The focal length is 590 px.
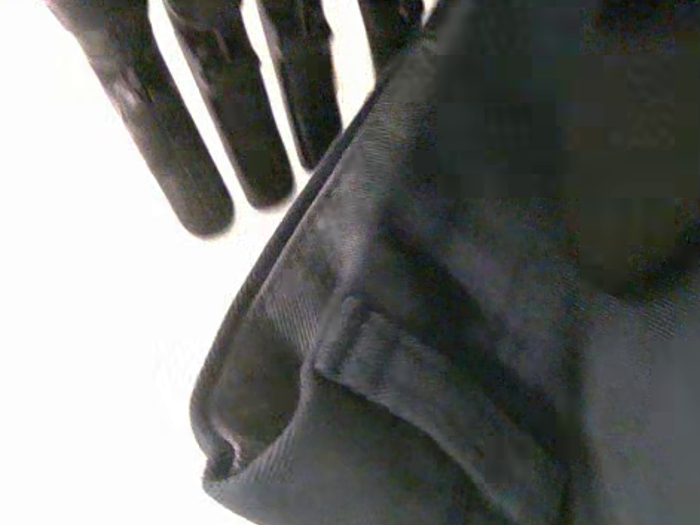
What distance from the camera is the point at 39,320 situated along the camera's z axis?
0.51 meters

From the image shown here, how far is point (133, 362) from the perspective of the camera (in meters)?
0.51

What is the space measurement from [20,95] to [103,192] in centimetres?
12.5

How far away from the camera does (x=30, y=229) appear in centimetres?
52.4

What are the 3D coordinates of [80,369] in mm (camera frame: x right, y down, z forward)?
(-227, 91, 507)

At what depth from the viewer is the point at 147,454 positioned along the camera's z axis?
0.51 m

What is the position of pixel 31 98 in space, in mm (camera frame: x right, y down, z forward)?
(-289, -149, 552)

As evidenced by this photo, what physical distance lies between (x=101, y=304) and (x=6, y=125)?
187 millimetres

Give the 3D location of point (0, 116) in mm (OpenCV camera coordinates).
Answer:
(-312, -130, 545)

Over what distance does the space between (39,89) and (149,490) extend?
37.3cm

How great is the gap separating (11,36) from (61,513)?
428 millimetres

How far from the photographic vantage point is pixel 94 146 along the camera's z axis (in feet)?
1.76

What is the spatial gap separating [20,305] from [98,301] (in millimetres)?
64

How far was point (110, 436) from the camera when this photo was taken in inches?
19.92

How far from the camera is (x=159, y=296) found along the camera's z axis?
51.5 centimetres

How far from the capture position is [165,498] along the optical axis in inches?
19.91

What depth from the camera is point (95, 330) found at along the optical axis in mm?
509
